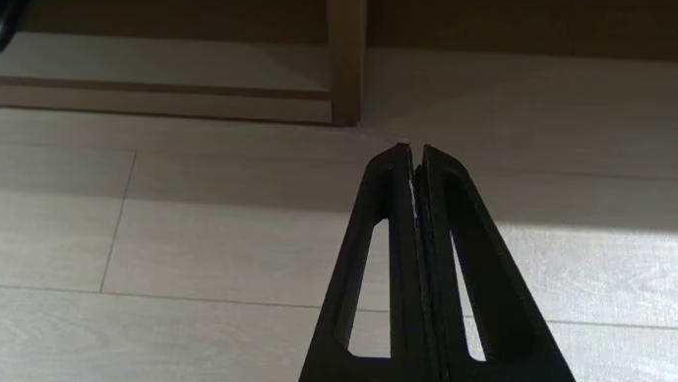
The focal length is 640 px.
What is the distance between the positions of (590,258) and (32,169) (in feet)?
2.427

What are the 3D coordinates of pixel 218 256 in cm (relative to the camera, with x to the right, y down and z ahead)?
(-14.8, 8.1, 80.7)

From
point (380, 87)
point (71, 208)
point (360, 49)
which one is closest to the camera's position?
point (360, 49)

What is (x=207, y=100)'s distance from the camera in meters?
0.862

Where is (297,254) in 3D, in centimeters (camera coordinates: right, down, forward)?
(-5.0, 7.9, 80.4)

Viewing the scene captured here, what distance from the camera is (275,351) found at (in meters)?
0.750

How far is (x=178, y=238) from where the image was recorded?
32.30 inches

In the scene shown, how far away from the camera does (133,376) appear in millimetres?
745

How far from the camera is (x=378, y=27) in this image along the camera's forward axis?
3.144ft

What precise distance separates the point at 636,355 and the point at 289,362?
402mm

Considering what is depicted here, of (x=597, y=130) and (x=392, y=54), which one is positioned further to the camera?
(x=392, y=54)

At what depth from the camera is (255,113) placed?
878mm

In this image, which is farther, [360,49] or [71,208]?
[71,208]

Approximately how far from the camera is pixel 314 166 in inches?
33.77

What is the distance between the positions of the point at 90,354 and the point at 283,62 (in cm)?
43.2

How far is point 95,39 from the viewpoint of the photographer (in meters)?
0.872

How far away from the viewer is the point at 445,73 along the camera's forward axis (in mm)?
916

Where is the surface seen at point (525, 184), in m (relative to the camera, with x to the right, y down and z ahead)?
(0.247, -0.009, 0.833)

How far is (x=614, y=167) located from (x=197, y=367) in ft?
1.929

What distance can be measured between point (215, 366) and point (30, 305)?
9.68 inches

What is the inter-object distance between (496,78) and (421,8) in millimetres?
165

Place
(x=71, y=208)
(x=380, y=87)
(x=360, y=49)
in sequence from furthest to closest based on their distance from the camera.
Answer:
(x=380, y=87), (x=71, y=208), (x=360, y=49)

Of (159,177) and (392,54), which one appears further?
(392,54)
